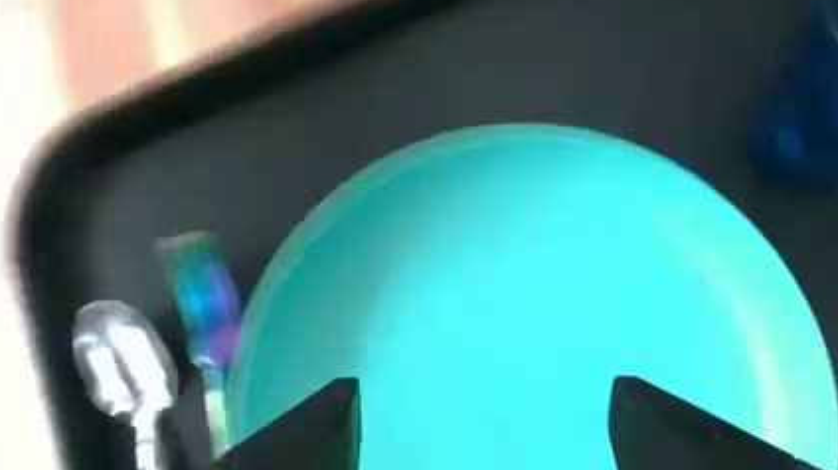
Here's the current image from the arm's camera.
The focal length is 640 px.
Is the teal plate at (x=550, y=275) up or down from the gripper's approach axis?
down
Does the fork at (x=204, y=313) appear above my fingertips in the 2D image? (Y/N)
Y
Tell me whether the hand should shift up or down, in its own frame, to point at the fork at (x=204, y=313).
down
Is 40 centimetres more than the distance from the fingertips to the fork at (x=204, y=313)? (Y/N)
Y
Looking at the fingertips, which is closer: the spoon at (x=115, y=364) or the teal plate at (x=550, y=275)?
teal plate
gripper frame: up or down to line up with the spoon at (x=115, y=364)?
down
